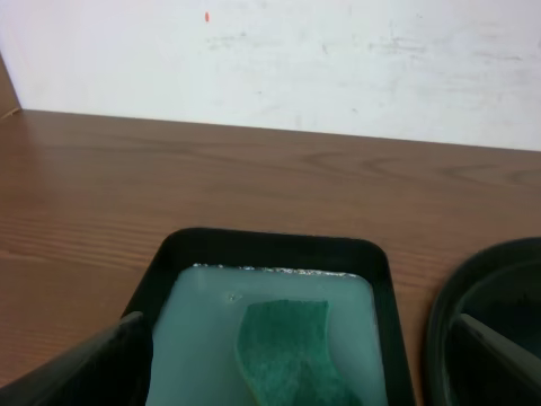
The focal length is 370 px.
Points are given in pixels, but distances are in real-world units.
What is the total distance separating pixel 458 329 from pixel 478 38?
53.5 cm

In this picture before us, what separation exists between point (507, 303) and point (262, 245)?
0.718 feet

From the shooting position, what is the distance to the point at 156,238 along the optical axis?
37.9cm

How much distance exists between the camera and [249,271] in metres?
0.33

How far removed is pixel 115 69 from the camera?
0.60 metres

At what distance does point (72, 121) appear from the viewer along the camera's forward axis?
63.1 cm

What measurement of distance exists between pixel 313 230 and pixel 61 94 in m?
0.52

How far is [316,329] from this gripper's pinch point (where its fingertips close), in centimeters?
16.4

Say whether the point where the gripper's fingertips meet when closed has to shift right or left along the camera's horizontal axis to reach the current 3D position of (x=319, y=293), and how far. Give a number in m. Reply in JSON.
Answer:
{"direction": "right", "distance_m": 0.035}

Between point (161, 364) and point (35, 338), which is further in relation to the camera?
point (35, 338)

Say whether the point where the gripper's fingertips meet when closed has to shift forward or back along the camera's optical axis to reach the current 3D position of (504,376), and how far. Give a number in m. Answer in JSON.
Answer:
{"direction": "back", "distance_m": 0.028}

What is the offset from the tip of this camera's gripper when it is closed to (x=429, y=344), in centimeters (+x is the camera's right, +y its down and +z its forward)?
(11.1, 7.1, 16.6)

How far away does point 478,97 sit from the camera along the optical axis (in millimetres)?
527

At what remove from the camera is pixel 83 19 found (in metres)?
0.57

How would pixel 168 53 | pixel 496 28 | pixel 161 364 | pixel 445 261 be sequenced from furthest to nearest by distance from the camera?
pixel 168 53 > pixel 496 28 > pixel 445 261 > pixel 161 364

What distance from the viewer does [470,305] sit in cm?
29.6

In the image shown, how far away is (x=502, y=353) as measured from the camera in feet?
0.22

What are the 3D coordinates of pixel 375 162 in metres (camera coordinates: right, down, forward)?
(0.152, -0.058, 0.517)

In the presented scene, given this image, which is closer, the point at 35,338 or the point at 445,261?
the point at 35,338

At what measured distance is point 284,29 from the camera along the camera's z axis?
0.52m

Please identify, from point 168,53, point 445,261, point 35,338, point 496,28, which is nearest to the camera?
point 35,338

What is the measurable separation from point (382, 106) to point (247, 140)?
0.22 meters

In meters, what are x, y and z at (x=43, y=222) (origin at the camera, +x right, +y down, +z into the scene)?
(-0.236, 0.021, 0.401)

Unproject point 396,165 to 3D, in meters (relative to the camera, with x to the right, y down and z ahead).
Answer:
(0.180, -0.054, 0.511)

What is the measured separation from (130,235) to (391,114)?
41.6cm

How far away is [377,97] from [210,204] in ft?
1.02

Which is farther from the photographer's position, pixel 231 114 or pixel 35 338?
pixel 231 114
